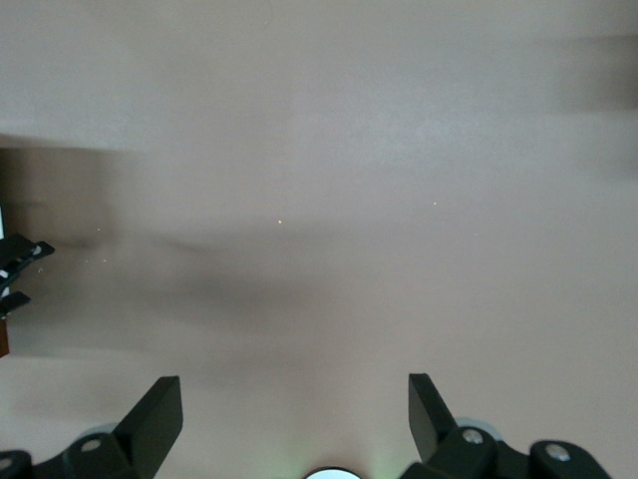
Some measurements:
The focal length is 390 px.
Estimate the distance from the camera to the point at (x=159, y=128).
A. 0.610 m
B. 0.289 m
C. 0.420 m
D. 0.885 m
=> A
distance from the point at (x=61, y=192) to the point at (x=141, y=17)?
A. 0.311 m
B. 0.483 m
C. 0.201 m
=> A
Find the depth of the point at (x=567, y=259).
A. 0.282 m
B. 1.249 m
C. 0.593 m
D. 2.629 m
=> C
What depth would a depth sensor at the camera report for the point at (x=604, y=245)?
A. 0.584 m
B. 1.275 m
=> A
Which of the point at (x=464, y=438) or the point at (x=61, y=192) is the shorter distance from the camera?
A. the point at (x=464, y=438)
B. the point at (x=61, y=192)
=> A
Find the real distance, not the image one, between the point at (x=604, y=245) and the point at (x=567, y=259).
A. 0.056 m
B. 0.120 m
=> A
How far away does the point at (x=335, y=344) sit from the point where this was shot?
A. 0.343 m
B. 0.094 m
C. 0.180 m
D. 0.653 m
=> D
